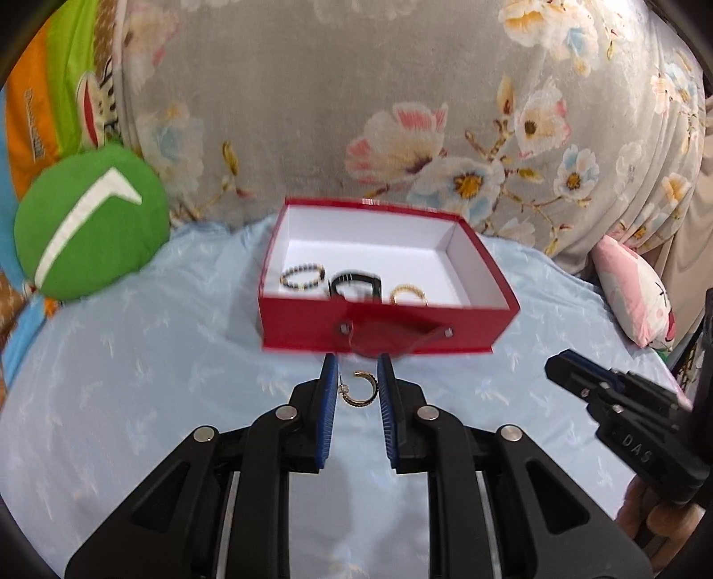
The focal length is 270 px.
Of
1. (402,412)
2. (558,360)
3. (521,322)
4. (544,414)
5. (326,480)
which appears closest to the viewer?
(402,412)

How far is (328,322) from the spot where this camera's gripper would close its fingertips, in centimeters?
17.3

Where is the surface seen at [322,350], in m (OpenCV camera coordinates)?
(-0.043, 0.077, 0.336)

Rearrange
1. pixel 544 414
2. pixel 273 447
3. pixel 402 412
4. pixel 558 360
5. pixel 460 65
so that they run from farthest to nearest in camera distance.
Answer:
pixel 460 65 > pixel 544 414 > pixel 558 360 > pixel 402 412 > pixel 273 447

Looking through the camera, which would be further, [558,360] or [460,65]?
[460,65]

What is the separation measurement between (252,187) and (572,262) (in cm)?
85.8

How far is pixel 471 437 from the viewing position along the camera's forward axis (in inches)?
2.71

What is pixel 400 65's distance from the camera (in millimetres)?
333

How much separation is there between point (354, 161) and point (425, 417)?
1.577ft

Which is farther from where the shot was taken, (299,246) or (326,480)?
(299,246)

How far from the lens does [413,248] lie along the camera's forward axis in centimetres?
53.3

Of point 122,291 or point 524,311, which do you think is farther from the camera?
point 524,311

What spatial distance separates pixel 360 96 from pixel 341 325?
36.7 centimetres

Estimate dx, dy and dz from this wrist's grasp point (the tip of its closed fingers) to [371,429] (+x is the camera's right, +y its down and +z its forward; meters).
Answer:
(0.016, 0.110, 0.128)

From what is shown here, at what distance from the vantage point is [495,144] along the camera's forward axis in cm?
44.0

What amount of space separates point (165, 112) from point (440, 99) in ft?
1.639

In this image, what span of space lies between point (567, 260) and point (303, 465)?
84.2cm

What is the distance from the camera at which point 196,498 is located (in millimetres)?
41

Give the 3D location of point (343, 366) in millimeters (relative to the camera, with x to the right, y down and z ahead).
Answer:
(-15, 93, 322)

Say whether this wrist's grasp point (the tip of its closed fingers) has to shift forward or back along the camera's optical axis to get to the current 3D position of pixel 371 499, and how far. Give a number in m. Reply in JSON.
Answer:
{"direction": "forward", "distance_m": 0.065}

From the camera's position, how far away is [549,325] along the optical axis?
44.8cm

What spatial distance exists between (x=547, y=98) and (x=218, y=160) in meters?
0.665

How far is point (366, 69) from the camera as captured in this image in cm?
33.8

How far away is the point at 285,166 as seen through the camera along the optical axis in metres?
0.462

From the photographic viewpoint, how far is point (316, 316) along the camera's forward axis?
29.5 centimetres

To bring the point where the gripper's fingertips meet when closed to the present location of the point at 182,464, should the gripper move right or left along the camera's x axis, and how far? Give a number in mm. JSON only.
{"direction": "left", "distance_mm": 47}

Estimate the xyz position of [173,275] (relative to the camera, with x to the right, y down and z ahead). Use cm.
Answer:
(-31.1, -2.4, 39.1)
